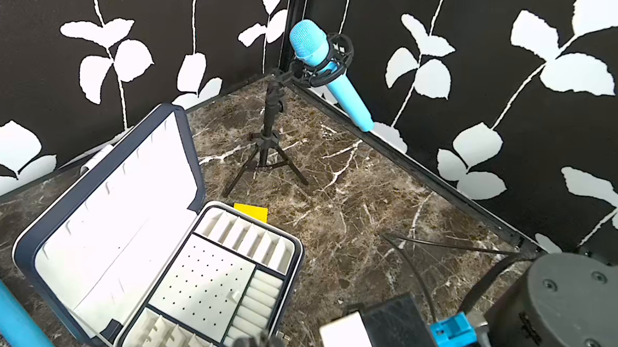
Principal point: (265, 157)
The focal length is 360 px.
> camera frame is x right, y down, z forward. where is the lid, in centimetres?
(-16.8, 9.6, 36.1)
> pos of the blue microphone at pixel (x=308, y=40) relative to cam, x right, y down, z forward, in centimetres
(6.7, -14.2, 48.4)
